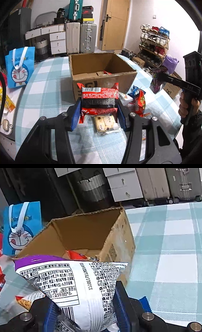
point-to-point distance the spot at pixel 101,226–the box at 92,234:
37 mm
distance from camera to the box at 92,234:
383 mm
camera range to the spot at pixel 101,226:
358 mm
viewer distance to the spot at pixel 34,189:
2373 mm
